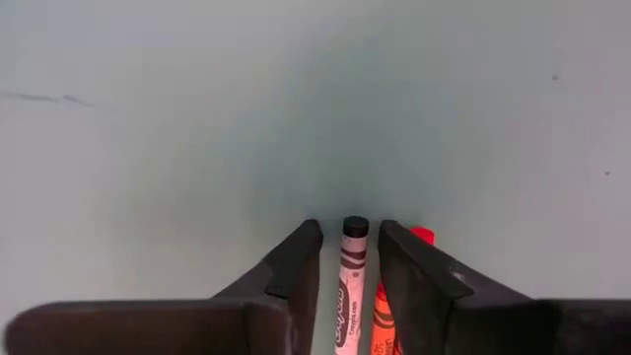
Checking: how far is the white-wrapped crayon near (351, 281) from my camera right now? 4.1 in.
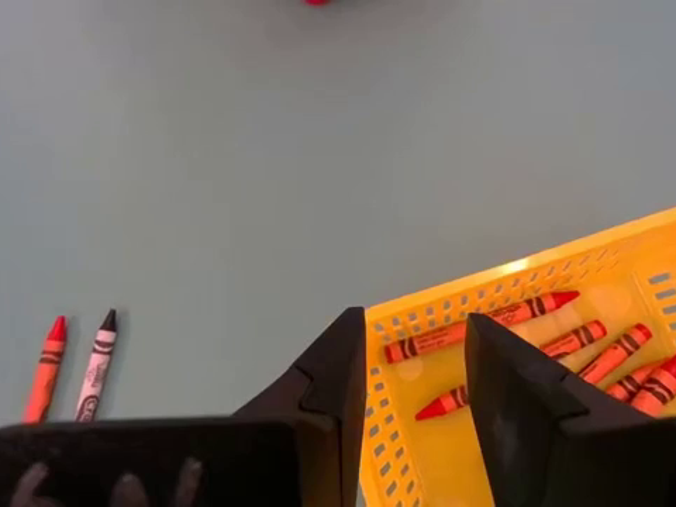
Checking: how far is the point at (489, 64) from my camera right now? 9.4 in.
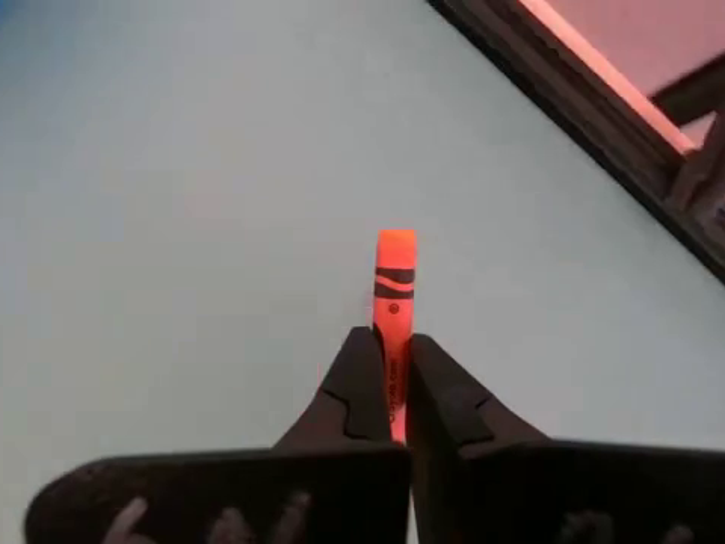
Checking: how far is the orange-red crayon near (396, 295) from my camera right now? 4.0 in.
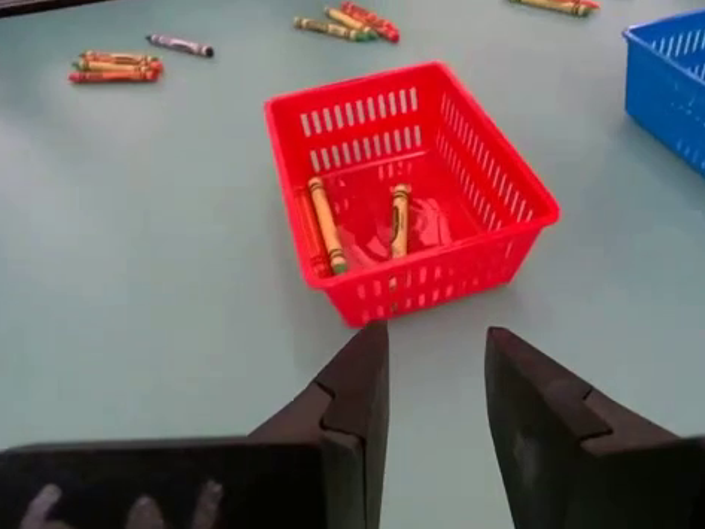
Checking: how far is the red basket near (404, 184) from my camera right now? 12.2 in.
